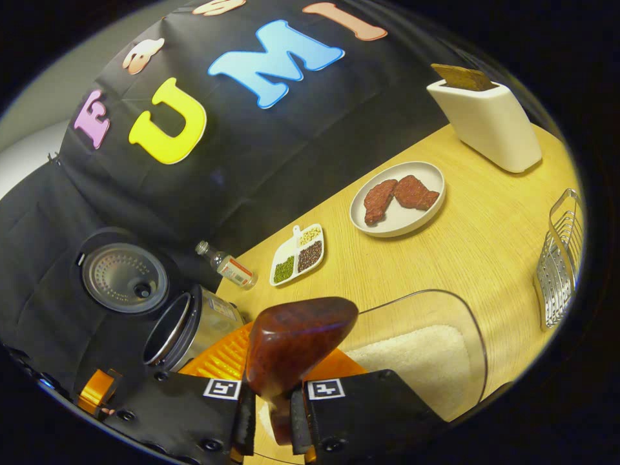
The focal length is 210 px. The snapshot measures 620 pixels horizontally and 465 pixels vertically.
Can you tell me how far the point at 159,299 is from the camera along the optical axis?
1.121 ft

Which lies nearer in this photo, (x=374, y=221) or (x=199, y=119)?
(x=374, y=221)

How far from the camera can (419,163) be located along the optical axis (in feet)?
1.25

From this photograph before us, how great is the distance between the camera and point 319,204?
2.226ft

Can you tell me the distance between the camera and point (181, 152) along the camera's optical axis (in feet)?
1.74

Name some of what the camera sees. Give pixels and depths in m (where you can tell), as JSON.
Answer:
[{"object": "wire rack", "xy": [560, 258]}, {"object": "wooden table", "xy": [478, 245]}, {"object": "small bottle", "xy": [230, 268], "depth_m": 0.517}, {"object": "cooker", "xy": [194, 323], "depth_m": 0.228}, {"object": "white chopstick holder", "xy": [484, 119]}, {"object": "dark wooden spoon", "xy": [298, 339], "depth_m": 0.053}]

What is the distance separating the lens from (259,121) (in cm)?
51.4

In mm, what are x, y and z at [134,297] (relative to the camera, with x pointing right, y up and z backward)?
(-384, -167, -312)

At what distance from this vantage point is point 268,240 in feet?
2.41

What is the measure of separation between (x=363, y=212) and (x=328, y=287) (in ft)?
0.66

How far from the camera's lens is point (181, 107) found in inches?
17.34

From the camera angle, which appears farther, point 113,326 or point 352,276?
point 113,326

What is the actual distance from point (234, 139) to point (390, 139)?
0.48 meters

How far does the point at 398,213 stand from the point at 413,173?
127 mm

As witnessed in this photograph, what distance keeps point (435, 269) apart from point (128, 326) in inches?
43.62

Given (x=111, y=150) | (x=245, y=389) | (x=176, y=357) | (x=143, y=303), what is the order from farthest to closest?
1. (x=111, y=150)
2. (x=143, y=303)
3. (x=176, y=357)
4. (x=245, y=389)

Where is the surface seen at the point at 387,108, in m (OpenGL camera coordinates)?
(0.258, 0.421, -0.489)

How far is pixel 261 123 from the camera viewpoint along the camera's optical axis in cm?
51.8
